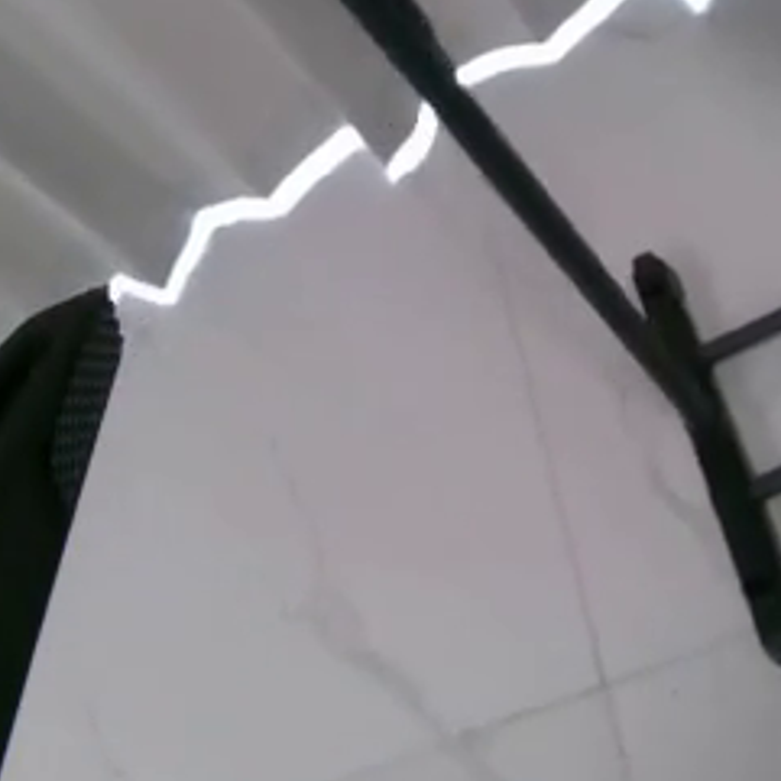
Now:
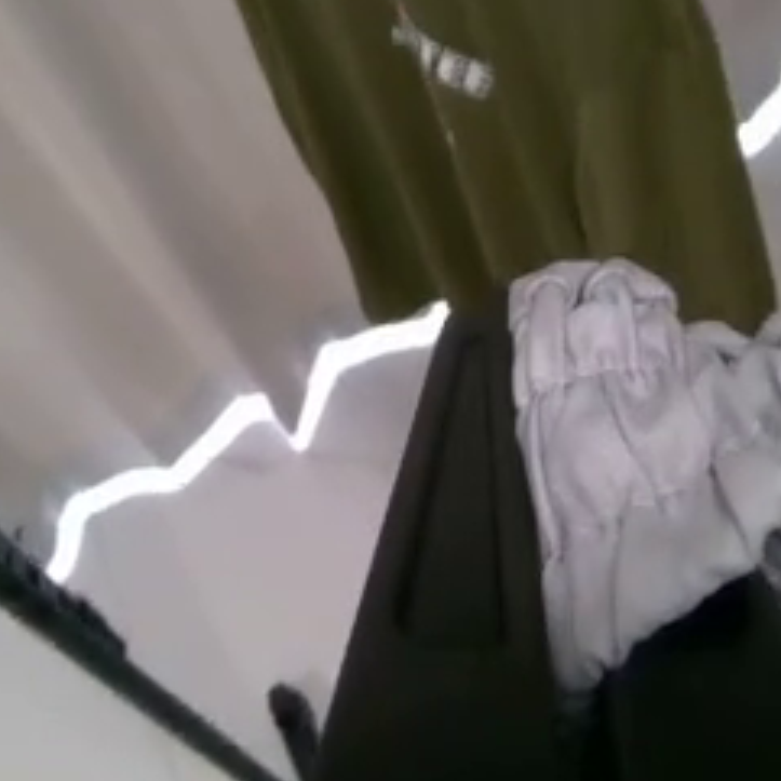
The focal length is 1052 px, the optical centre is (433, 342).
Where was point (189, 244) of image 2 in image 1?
out of view
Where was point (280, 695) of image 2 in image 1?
[646, 262]
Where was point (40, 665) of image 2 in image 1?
[396, 237]
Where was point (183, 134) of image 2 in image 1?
out of view
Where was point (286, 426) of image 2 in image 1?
out of view
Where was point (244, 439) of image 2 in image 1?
[631, 3]
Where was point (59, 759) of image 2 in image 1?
[410, 325]
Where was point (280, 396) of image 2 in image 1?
out of view
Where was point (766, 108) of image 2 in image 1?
out of view
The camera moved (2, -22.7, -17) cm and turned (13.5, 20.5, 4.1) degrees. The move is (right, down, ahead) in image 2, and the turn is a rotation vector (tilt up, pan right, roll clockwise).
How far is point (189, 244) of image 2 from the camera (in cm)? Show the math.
In image 1: out of view, so can't triangulate
Depth by eye ≈ 126.4 cm
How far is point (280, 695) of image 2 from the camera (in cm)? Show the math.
In image 1: (646, 262)
Lens distortion: small
Corrected for the turn = (646, 262) rotated by (-13.5, -20.5, -4.1) degrees = (267, 512)
Shift in y = 512 − 695 = -183 px
Pixels from centre = 512 − 342 = 170 px
Depth = (focal length × move down − pixels from centre × move ahead) / shift = (1052 × (-22.7) − 170 × (-17)) / (-183) = (-23880.4 − (-2890)) / (-183) = -20990.4 / (-183) = 114.7 cm
